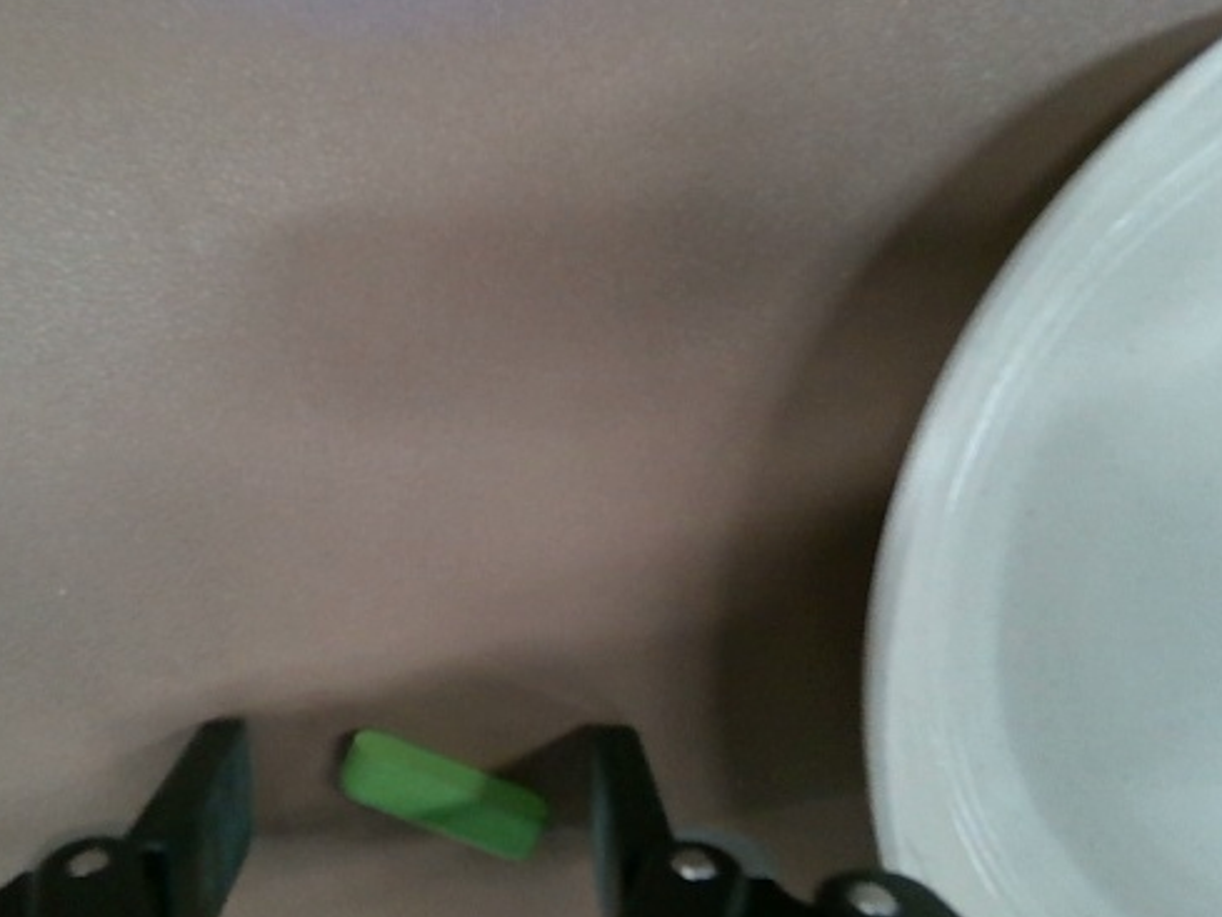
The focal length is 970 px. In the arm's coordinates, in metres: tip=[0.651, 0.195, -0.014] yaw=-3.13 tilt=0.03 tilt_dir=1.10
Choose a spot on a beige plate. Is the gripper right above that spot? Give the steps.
Beige plate: pixel (1085, 620)
Where the gripper would land: (427, 775)
Offset right in the image ≈ 0.101 m
Offset up in the image ≈ 0.032 m
Image right, in the arm's axes = (cos(yaw), sin(yaw)) = (cos(-3.13), sin(-3.13)) = (-1.000, -0.012)
Image up, in the arm's axes = (-sin(yaw), cos(yaw)) = (0.012, -1.000)
Move = offset right × image right + offset up × image up = 0.101 × (-1.000, -0.012) + 0.032 × (0.012, -1.000) = (-0.101, -0.033) m
Goal = tip + move = (0.651, 0.195) + (-0.101, -0.033) = (0.550, 0.162) m
Length of the move = √((-0.101)² + (-0.033)²) = 0.106 m
Lined up (within 0.02 m)? 0.106 ≥ 0.02, so no
